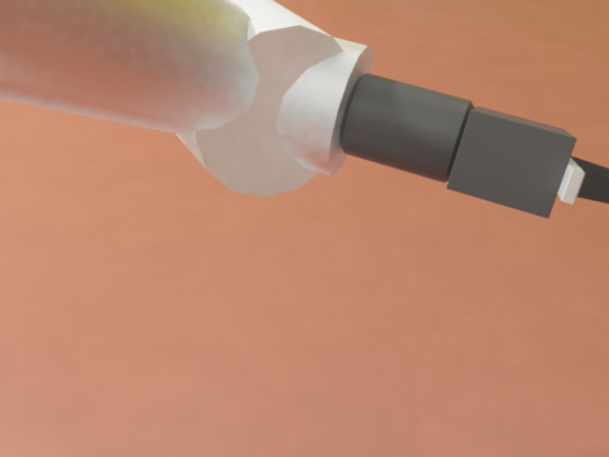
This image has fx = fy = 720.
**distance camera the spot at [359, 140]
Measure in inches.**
Somewhere near 15.6 inches.

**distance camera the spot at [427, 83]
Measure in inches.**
Somewhere near 48.7 inches.

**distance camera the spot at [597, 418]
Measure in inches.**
Somewhere near 24.9 inches.

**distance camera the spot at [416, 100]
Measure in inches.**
Somewhere near 15.3 inches.

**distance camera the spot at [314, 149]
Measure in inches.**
Somewhere near 15.5 inches.

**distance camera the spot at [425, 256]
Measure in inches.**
Somewhere near 32.4 inches.

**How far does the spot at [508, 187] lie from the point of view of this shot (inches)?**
Roughly 14.1 inches.

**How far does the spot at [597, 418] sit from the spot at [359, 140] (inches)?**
My estimate is 15.2 inches.

